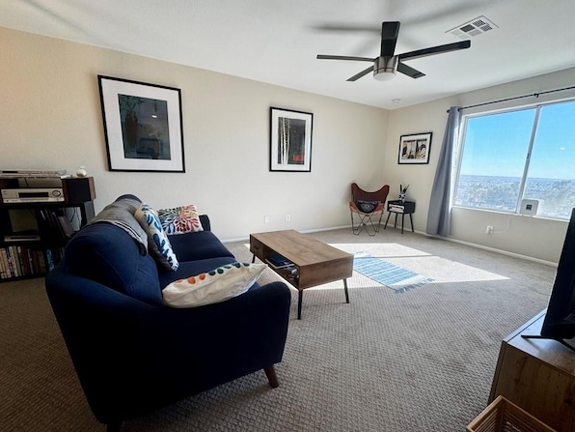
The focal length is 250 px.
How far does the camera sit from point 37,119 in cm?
260

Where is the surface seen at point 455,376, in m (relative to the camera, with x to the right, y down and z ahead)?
(0.97, 0.93, 1.39)

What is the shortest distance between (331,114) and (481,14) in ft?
8.26

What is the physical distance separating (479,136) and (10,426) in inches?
213

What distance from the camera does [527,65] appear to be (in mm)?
2810

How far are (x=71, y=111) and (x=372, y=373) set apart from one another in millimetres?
3708

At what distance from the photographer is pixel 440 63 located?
112 inches

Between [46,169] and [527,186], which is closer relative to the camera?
[46,169]

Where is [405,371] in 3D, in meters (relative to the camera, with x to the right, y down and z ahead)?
(0.70, 0.92, 1.42)

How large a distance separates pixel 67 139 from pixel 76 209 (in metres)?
0.75

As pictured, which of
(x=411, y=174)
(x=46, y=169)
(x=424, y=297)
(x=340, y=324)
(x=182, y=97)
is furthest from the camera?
(x=411, y=174)

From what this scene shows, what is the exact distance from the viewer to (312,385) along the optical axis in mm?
1321

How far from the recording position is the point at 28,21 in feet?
7.58

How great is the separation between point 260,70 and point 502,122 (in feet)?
11.4

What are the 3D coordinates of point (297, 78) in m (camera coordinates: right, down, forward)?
(0.15, -1.92, 3.50)

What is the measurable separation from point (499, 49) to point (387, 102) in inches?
81.7

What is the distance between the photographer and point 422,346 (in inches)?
63.9

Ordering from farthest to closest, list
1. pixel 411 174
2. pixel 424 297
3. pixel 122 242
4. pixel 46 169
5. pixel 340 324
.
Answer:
pixel 411 174 > pixel 46 169 > pixel 424 297 > pixel 340 324 > pixel 122 242

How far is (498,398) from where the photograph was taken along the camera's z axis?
95cm

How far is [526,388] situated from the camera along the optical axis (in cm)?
94

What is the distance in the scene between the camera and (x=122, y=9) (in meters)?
2.08

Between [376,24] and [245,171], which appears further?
[245,171]

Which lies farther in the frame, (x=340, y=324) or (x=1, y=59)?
(x=1, y=59)
